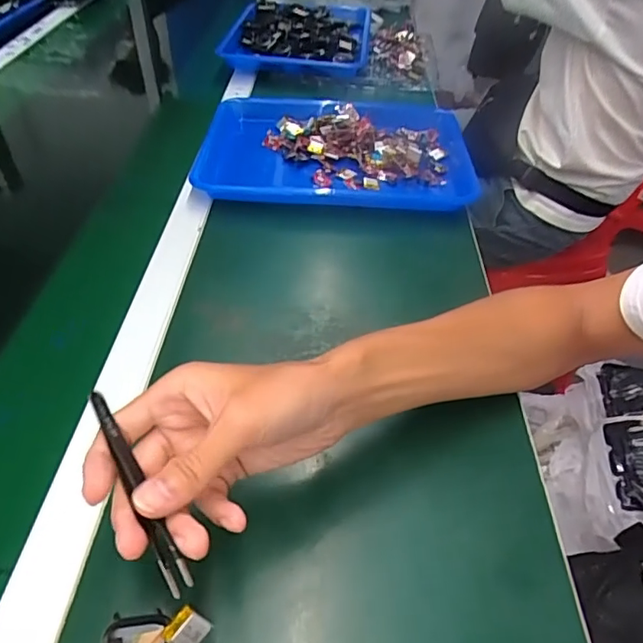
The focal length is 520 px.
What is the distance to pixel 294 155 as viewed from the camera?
659 millimetres

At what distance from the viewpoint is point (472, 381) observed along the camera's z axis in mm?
377

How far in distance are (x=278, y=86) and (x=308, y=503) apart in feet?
2.411

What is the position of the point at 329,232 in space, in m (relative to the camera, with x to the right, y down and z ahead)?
(0.009, -0.101, 0.584)

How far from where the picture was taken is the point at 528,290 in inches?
16.38

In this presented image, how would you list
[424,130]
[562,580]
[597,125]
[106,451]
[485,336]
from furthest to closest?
[597,125] → [424,130] → [485,336] → [562,580] → [106,451]

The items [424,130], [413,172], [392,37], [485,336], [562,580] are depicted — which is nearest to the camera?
[562,580]

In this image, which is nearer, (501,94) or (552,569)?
(552,569)

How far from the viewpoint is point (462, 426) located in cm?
40.6

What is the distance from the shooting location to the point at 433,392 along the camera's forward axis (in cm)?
35.9

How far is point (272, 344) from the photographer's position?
450mm

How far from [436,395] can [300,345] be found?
0.135 metres

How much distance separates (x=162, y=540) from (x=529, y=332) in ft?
0.932

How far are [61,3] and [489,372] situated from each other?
48.91 inches

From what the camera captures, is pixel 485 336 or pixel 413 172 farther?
pixel 413 172

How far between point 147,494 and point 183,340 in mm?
210

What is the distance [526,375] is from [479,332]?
58 millimetres

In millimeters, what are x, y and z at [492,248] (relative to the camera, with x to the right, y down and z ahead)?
(321, -138, 975)

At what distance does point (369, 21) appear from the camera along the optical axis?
1053 mm

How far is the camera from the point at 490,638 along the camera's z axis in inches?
11.68

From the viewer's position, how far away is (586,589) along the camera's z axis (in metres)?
0.422

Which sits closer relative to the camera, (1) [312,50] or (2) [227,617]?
(2) [227,617]

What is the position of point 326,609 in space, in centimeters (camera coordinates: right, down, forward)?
(0.3, 16.9, 30.4)
